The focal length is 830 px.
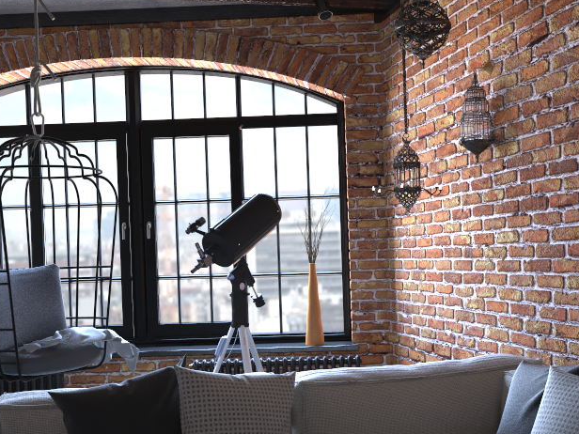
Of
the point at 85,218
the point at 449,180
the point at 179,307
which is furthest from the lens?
the point at 85,218

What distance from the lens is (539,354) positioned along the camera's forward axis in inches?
139

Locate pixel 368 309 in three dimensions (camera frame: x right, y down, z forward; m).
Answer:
(0.51, 0.60, 5.34)

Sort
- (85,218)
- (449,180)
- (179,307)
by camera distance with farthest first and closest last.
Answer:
(85,218) → (179,307) → (449,180)

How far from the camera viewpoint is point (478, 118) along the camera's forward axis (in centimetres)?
387

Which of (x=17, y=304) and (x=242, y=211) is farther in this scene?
(x=242, y=211)

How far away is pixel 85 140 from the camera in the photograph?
19.0 ft

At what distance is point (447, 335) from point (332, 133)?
39.3 m

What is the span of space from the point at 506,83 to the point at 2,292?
258cm

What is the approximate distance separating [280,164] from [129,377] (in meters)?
38.3

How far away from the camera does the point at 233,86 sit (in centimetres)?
4377

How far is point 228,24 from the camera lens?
548 cm

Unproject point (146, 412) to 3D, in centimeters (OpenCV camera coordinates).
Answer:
(-47, 64, 270)

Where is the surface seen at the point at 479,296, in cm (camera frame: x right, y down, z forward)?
(94, 39, 409)

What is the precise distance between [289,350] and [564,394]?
300 cm

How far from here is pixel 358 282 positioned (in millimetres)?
5360

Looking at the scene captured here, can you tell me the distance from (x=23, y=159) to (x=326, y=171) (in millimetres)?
15158

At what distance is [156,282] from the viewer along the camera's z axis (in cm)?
570

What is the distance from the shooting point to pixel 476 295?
414cm

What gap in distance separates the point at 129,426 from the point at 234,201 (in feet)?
10.3

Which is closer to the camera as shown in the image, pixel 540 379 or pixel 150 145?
pixel 540 379

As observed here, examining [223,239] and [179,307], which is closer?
[223,239]

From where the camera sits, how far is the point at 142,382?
2.77 meters
